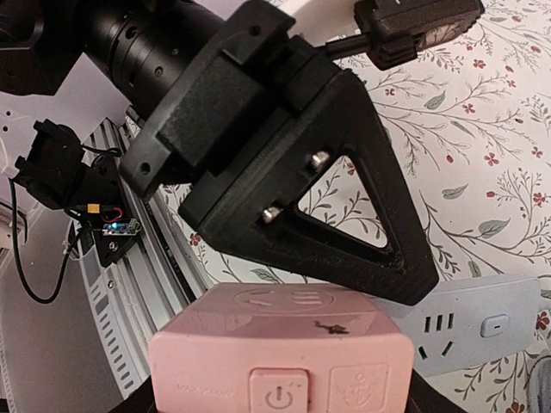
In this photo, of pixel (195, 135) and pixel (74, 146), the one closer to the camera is pixel (195, 135).
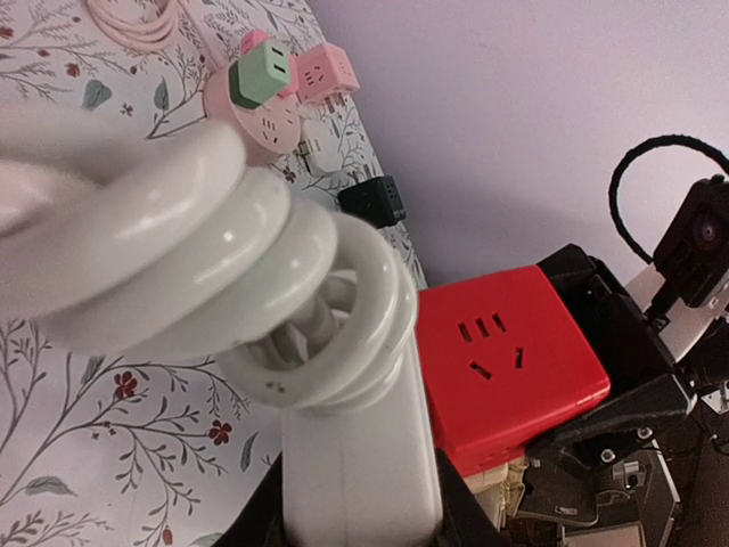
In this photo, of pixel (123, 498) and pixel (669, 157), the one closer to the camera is pixel (123, 498).
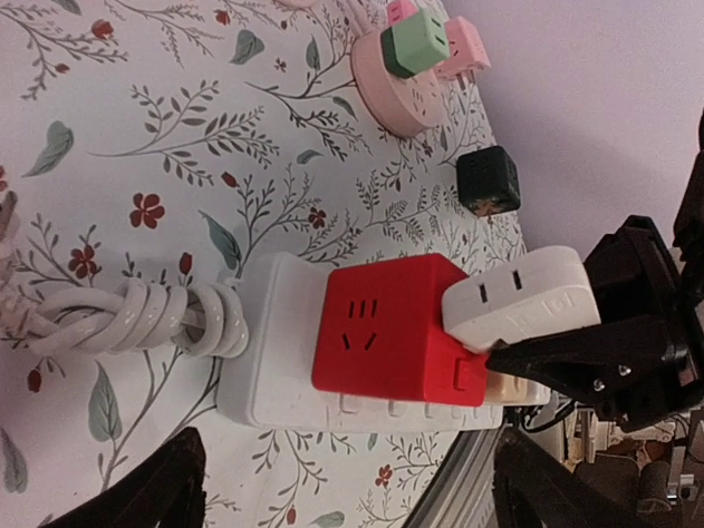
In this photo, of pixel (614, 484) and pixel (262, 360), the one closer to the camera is pixel (262, 360).
